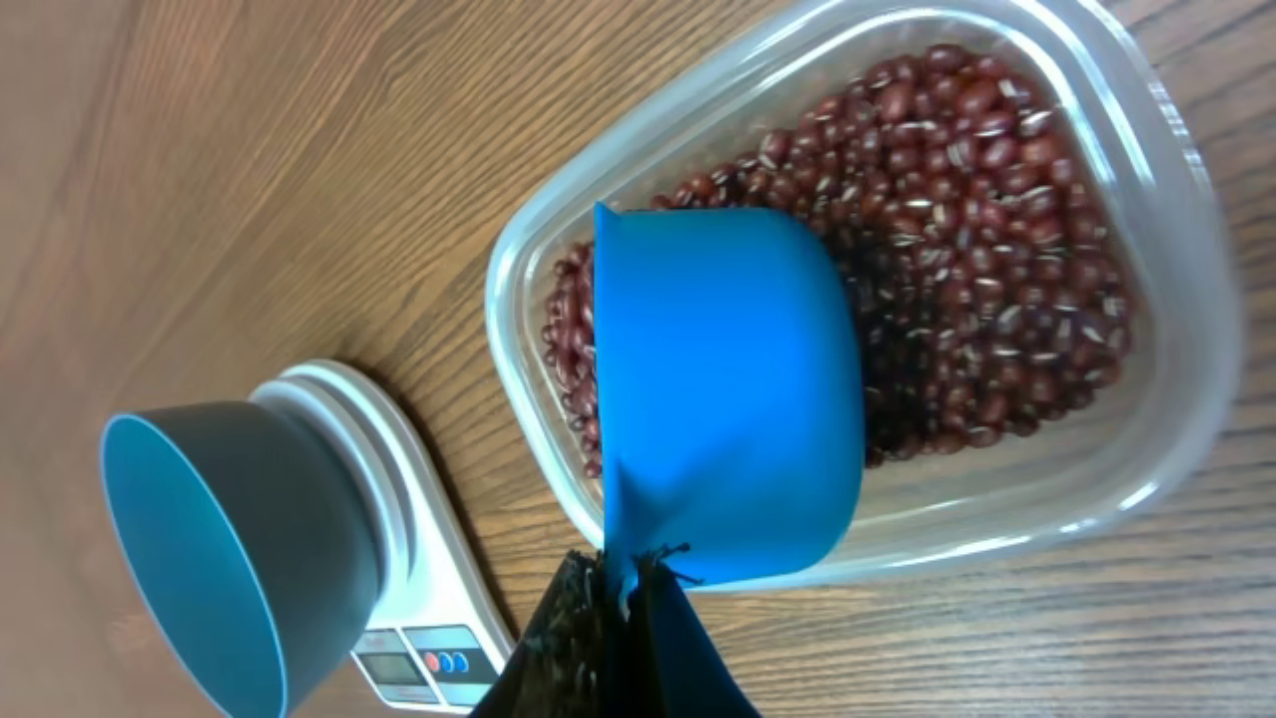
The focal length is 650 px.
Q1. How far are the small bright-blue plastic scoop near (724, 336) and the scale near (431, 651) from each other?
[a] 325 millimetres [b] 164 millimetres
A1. a

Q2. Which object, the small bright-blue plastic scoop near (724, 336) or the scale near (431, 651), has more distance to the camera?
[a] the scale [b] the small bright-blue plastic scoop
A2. a

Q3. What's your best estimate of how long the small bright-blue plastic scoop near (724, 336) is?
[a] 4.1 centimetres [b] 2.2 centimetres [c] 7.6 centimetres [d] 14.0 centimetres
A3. c

